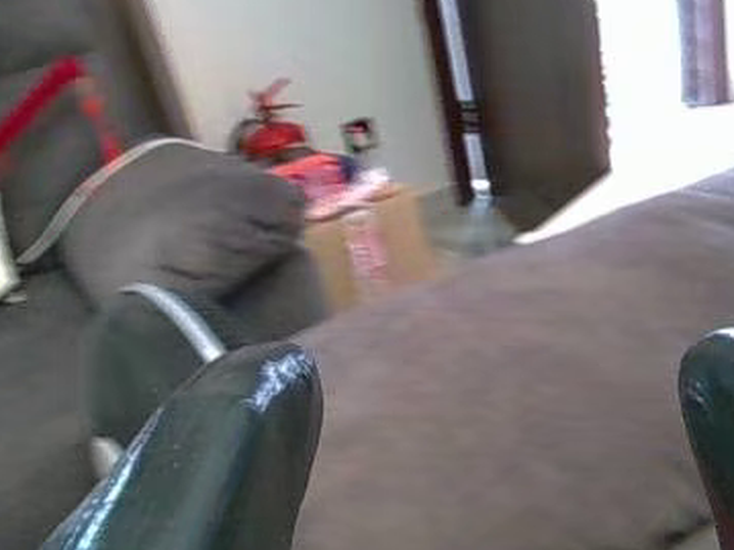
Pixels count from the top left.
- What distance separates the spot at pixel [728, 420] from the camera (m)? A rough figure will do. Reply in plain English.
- Along the camera's viewing axis, the spot at pixel [728, 420] is 0.09 m out.
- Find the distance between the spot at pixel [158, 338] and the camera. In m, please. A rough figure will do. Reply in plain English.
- From the lens, the spot at pixel [158, 338] is about 0.77 m away.
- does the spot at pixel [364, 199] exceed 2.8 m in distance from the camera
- no
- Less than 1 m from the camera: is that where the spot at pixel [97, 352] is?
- yes
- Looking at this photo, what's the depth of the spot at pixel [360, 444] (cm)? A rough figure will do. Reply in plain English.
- The spot at pixel [360, 444] appears at a camera distance of 50 cm.
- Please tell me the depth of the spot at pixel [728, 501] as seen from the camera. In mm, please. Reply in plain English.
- The estimated depth of the spot at pixel [728, 501] from the camera is 88 mm.
